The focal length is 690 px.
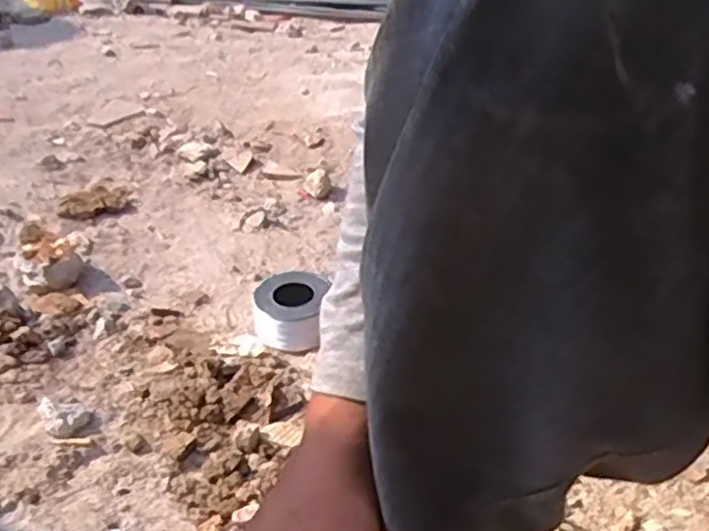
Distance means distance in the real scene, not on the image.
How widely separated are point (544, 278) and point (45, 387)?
21.59 inches

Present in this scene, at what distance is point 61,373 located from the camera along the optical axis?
0.64 meters

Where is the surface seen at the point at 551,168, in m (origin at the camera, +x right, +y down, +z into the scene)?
(0.048, -0.023, 0.175)

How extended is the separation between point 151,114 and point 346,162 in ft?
1.16

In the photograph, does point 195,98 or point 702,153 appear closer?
point 702,153

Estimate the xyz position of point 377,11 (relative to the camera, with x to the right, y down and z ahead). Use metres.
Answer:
(0.053, -0.619, 1.747)

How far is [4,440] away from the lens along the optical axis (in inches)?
22.14

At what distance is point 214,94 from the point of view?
1.21 m

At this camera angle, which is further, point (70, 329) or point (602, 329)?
point (70, 329)

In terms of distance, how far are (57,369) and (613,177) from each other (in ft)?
1.95

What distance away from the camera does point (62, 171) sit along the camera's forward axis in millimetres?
961

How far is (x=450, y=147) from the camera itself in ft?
0.60

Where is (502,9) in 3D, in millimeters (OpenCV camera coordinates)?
(32, -56, 160)

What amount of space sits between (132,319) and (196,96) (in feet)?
1.96

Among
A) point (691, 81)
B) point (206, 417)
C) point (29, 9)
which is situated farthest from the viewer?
point (29, 9)

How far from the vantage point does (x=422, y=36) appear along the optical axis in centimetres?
19.2

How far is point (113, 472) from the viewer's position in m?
0.54

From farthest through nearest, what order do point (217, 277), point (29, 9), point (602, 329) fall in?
point (29, 9), point (217, 277), point (602, 329)

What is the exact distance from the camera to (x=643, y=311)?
0.636ft

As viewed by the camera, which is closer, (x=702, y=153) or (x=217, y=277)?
(x=702, y=153)

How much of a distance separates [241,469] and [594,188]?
44.6 cm

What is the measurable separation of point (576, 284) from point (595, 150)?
4.0cm

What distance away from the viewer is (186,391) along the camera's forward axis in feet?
2.01
